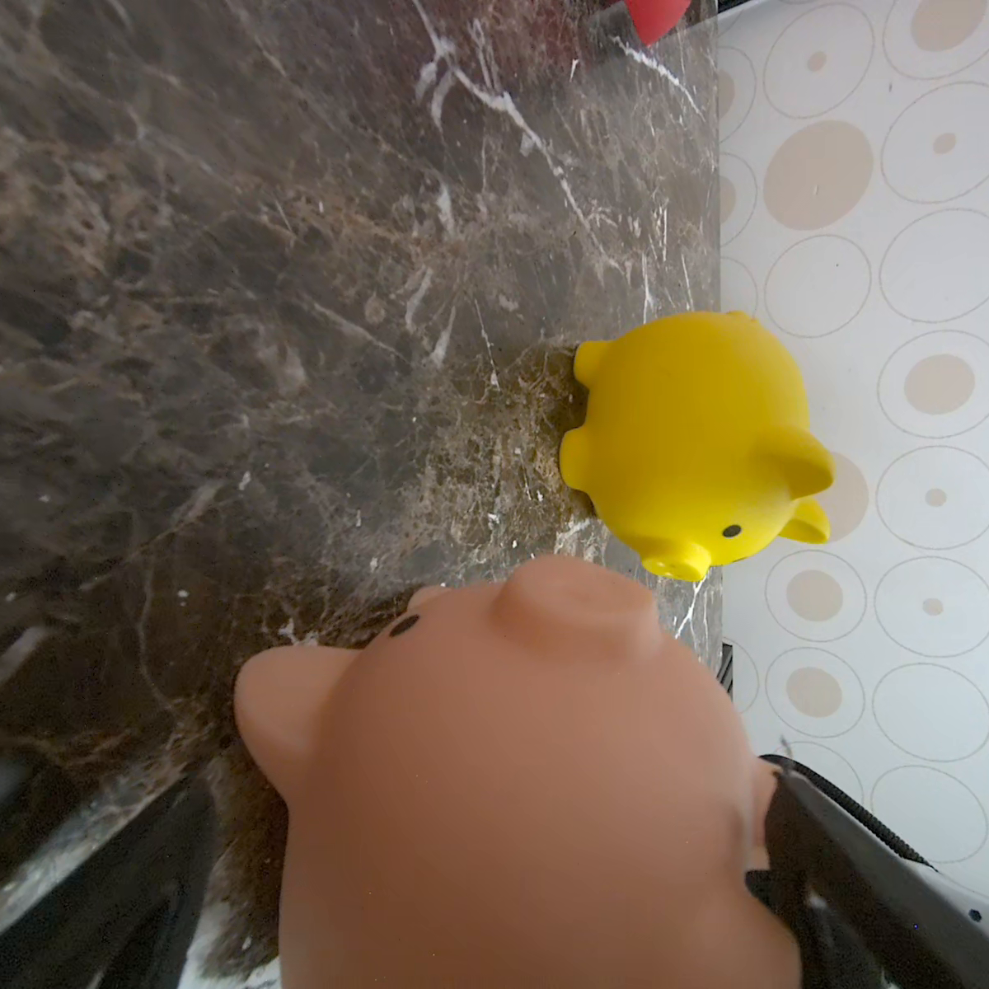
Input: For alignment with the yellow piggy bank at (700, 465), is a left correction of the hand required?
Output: Nope.
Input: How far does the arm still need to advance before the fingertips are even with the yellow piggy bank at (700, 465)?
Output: ~14.3 cm.
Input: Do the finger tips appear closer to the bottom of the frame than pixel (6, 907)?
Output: Nope.
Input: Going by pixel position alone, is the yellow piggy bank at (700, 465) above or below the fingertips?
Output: Above.
